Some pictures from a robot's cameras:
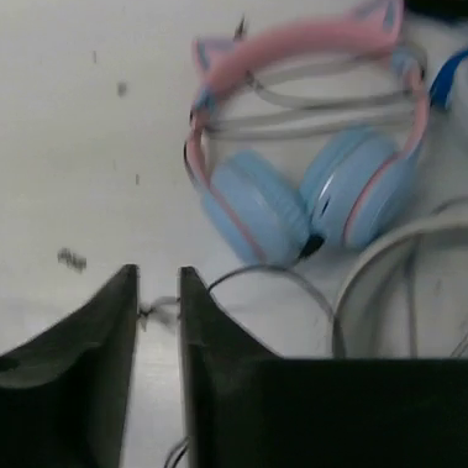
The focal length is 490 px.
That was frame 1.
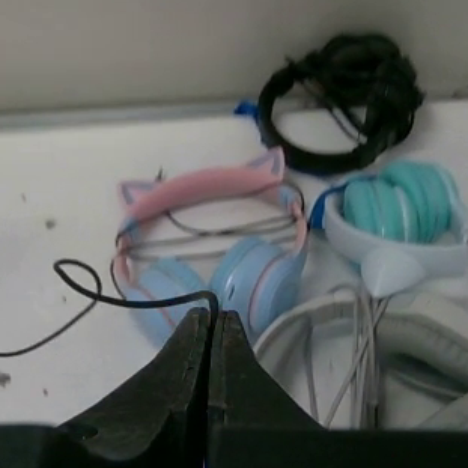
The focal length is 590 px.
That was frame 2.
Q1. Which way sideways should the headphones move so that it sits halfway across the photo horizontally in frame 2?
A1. left

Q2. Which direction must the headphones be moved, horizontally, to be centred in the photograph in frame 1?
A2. left

